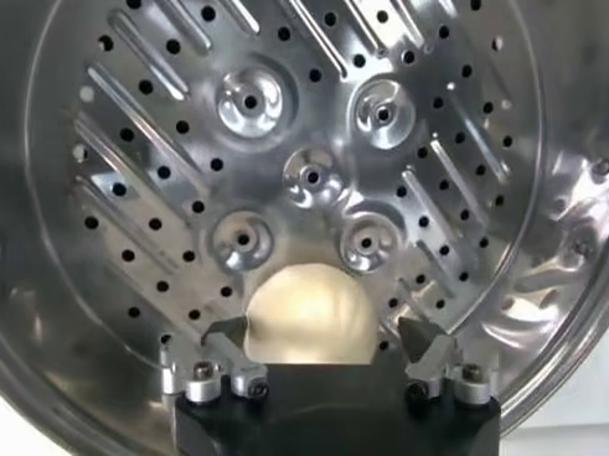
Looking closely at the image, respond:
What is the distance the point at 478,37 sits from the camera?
0.218 meters

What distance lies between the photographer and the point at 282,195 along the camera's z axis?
21.9 cm

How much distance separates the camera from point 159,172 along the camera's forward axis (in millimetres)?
206

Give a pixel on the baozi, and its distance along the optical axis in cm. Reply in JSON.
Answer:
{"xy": [310, 312], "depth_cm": 22.9}

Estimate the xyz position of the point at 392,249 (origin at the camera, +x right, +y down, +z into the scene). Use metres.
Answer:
(0.052, 0.013, 0.238)

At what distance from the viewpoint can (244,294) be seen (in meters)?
0.232

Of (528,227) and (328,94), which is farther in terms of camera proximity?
(528,227)

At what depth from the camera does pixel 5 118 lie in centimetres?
16.8

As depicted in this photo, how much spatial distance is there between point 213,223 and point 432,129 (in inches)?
5.17

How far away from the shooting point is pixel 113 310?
21.1 cm

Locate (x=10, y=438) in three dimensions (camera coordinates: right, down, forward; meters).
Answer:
(-0.281, 0.201, 0.385)

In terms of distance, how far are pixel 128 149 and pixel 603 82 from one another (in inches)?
9.14

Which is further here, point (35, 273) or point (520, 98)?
point (520, 98)

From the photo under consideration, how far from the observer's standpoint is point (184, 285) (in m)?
0.224

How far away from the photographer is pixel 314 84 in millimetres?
208

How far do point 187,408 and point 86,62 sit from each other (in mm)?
156

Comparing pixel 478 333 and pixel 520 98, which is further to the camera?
pixel 478 333

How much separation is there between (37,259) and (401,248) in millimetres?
187
